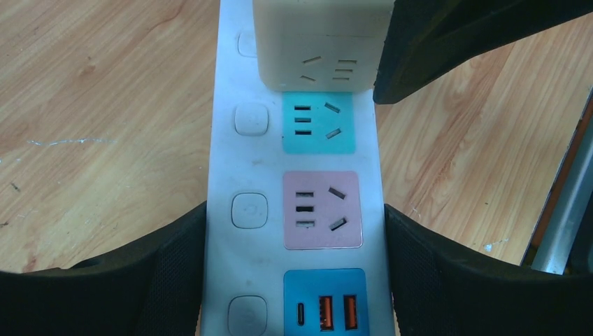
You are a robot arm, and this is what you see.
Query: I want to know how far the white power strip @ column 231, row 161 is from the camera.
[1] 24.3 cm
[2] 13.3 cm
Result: [2] 13.3 cm
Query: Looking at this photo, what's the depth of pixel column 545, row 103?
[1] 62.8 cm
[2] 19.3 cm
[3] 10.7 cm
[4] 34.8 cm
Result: [2] 19.3 cm
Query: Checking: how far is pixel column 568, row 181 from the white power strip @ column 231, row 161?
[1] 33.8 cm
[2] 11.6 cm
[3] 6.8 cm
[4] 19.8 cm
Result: [4] 19.8 cm
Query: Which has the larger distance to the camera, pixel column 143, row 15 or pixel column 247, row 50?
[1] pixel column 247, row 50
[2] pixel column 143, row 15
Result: [2] pixel column 143, row 15
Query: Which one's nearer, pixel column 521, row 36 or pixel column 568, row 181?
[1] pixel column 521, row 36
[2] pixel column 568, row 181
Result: [1] pixel column 521, row 36
